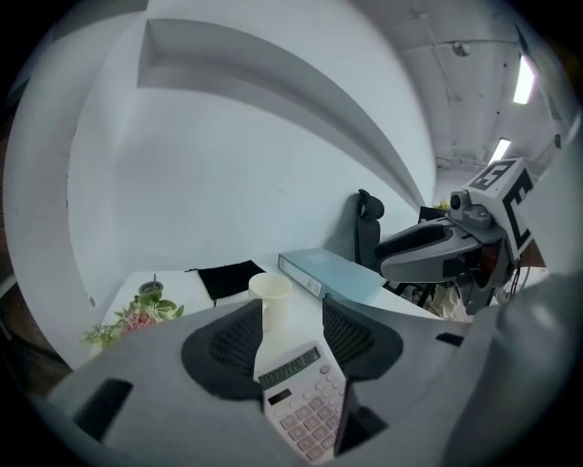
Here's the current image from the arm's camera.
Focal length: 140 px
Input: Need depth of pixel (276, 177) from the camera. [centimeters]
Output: About 50.9 centimeters.
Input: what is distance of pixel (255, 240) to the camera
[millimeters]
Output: I'd estimate 520 millimeters.
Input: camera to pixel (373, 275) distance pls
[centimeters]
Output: The camera is 41.6 centimeters from pixel (373, 275).
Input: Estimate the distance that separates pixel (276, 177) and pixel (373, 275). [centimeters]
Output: Around 50.0 centimeters.
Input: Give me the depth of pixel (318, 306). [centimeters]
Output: That's 33.0 centimeters.
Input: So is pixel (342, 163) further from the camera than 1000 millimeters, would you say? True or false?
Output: False
